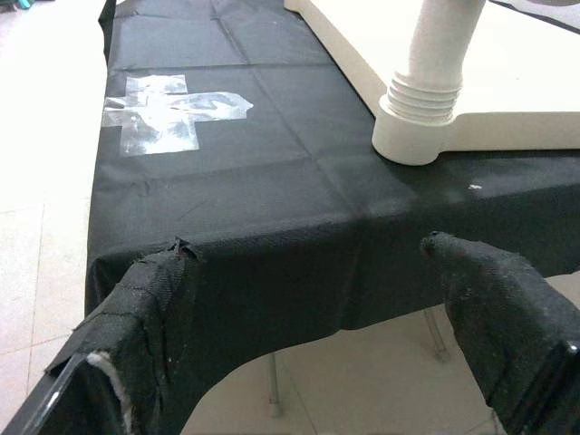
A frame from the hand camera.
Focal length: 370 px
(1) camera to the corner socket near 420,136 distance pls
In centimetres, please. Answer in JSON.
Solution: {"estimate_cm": 25.2}
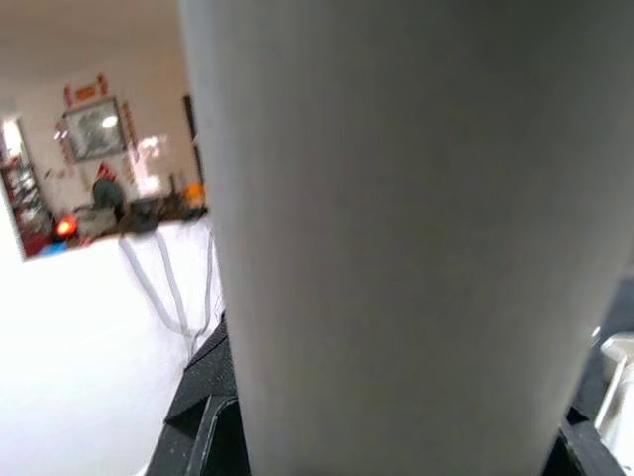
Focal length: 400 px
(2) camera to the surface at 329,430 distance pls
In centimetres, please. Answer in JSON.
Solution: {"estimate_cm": 5.8}
